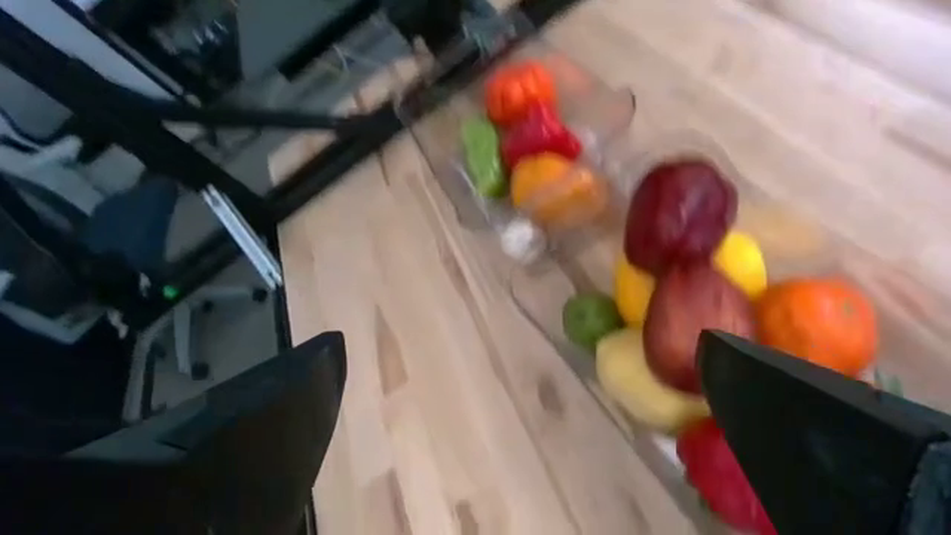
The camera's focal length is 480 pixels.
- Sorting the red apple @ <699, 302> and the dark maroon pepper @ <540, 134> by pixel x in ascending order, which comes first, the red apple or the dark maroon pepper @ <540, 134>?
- the dark maroon pepper
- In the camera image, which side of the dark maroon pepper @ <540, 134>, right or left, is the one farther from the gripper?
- right
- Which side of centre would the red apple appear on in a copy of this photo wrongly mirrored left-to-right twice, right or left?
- right
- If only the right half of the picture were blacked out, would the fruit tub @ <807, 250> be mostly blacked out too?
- yes
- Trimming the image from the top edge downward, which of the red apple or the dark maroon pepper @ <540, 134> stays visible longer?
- the red apple
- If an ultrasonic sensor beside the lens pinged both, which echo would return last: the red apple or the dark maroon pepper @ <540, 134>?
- the dark maroon pepper
